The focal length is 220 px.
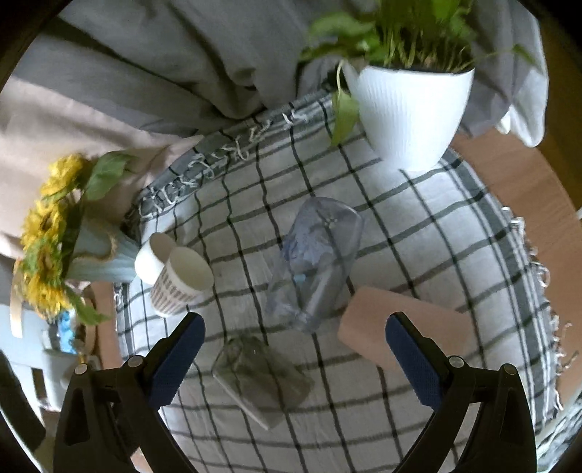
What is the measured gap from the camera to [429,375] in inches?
2.42

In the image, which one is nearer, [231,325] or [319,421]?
[319,421]

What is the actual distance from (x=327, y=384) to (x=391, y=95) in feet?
0.94

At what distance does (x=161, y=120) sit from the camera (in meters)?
0.31

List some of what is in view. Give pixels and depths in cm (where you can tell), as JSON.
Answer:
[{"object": "white cup", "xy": [153, 257], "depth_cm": 28.0}, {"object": "clear plastic bottle", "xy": [317, 266]}, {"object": "grey packet", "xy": [262, 378], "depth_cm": 23.4}, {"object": "checked cup", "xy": [182, 282], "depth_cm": 24.4}, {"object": "pink block", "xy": [369, 320], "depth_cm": 16.7}, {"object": "white plant pot", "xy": [411, 109], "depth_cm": 14.9}]

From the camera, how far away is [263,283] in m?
0.27

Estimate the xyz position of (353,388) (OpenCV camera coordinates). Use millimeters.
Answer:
(63, 148, 199)

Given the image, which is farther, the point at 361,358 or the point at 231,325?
the point at 231,325

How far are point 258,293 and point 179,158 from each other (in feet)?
0.97

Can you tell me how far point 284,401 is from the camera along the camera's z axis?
0.715 ft

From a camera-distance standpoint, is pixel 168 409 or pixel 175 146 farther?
pixel 175 146

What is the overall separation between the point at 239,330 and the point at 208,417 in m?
0.15

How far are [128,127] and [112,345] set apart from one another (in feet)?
1.58

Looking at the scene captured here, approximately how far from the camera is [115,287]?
1.323 ft

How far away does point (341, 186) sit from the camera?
27.8 cm

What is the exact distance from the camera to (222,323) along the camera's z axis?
27.7 cm

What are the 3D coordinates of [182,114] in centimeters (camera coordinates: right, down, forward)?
(-17.1, -20.8, 26.7)

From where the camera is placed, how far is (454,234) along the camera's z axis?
0.682ft
